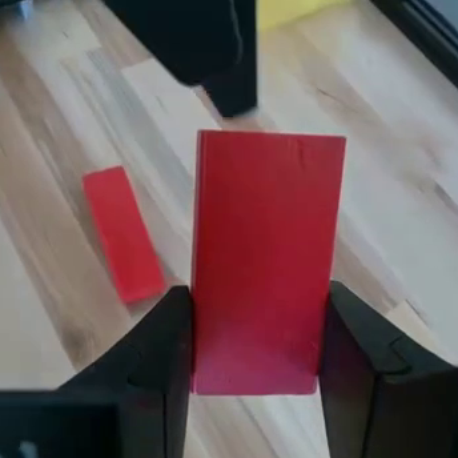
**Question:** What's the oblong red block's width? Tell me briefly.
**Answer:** About 2.9 centimeters across.

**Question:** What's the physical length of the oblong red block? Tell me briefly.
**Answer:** I make the oblong red block about 5.8 centimeters.

